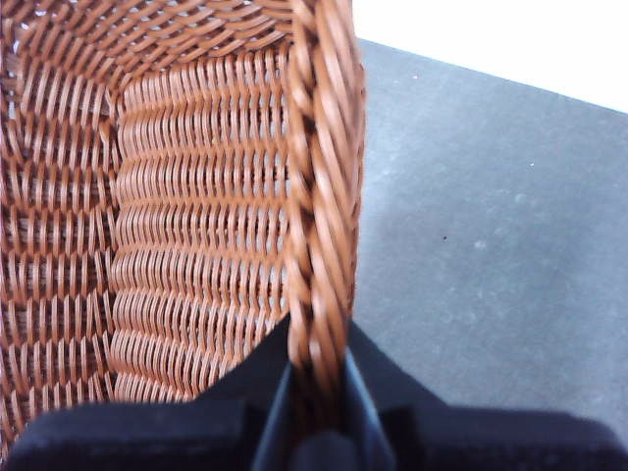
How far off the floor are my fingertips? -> 34.5 cm
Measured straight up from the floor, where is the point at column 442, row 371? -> 0.0 cm
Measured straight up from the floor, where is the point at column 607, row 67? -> 6.9 cm
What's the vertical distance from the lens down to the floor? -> 47.3 cm
